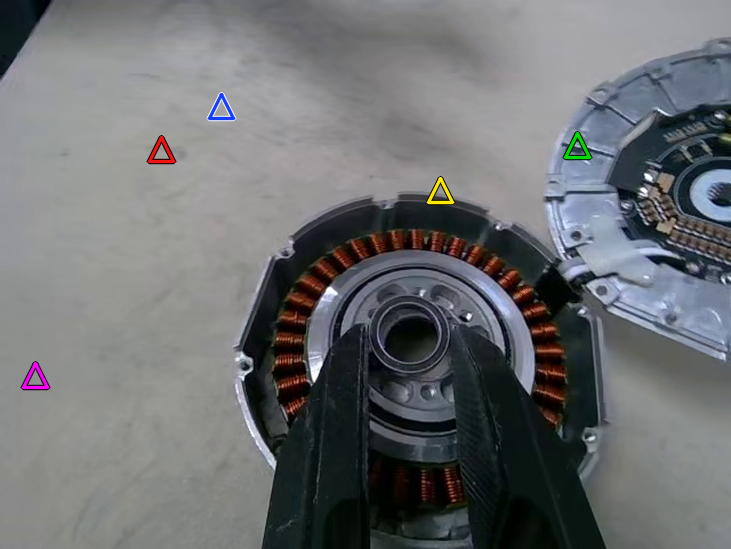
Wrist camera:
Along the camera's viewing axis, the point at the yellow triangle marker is 6.4 inches out.
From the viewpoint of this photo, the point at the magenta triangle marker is 4.6 inches away.
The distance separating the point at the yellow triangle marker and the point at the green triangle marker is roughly 1.9 inches.
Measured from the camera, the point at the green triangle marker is 5.0 inches away.
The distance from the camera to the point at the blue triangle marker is 7.2 inches.
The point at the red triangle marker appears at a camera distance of 6.7 inches.
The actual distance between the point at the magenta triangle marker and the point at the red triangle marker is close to 3.6 inches.
